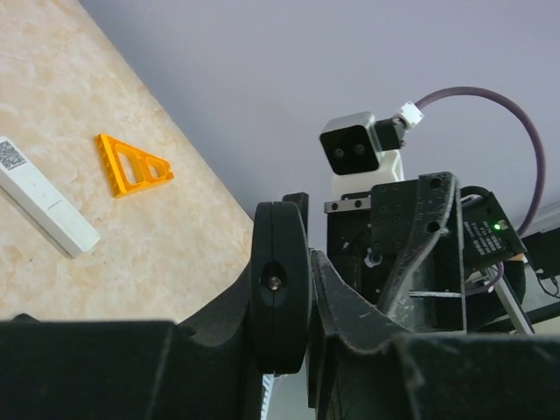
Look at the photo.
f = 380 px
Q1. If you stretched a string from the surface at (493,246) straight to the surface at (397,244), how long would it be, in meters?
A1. 0.095 meters

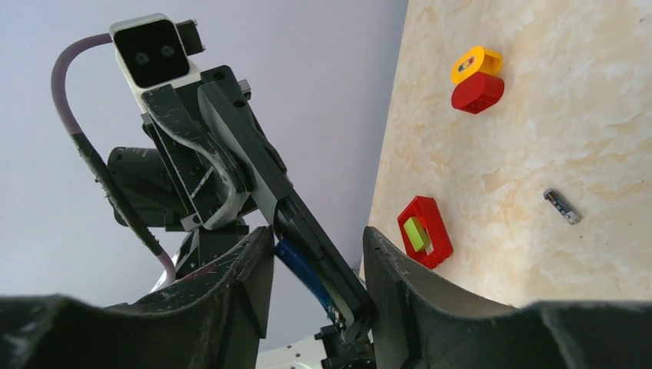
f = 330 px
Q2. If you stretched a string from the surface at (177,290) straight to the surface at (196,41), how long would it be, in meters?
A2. 0.231 meters

